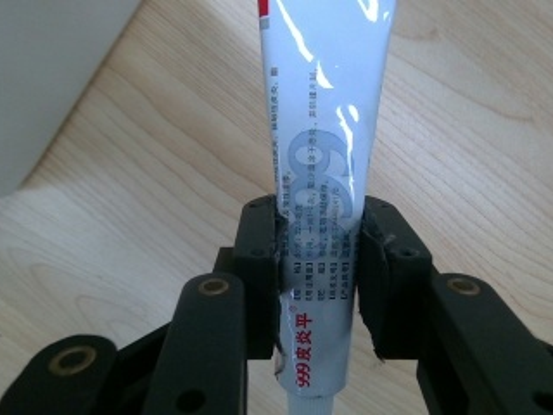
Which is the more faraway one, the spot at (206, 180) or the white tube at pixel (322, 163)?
the spot at (206, 180)
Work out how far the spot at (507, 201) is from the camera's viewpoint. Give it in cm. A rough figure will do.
19 centimeters
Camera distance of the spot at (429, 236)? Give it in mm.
193 millimeters
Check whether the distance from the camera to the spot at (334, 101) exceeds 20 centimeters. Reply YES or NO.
NO
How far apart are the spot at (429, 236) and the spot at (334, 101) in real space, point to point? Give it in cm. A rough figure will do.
14 centimeters
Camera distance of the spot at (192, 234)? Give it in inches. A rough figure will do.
8 inches
